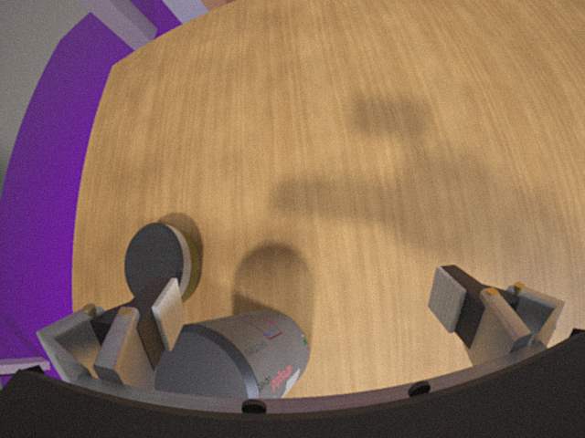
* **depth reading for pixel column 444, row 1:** 25 cm
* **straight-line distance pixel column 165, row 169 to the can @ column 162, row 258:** 12 cm
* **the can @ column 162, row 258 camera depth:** 24 cm
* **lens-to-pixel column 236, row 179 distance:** 27 cm
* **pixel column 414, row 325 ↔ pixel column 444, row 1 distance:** 39 cm
